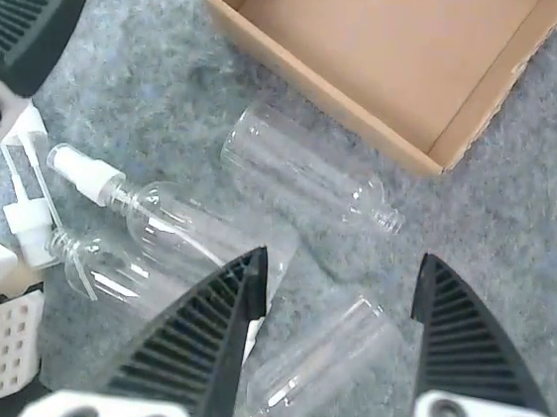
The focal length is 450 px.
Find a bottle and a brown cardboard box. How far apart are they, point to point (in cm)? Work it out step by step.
Bottle: at (276, 161), depth ≈ 28.3 cm
Brown cardboard box: at (410, 46), depth ≈ 28.2 cm
Gap in the image plane ≈ 11.2 cm
Depth gap = 28.3 − 28.2 = 0.1 cm
Total distance = √(gap in the image plane² + depth gap²) = √(11.2² + 0.1²) = 11.2 cm
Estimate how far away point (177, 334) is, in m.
0.098
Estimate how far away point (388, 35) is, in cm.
28.2
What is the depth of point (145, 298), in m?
0.282
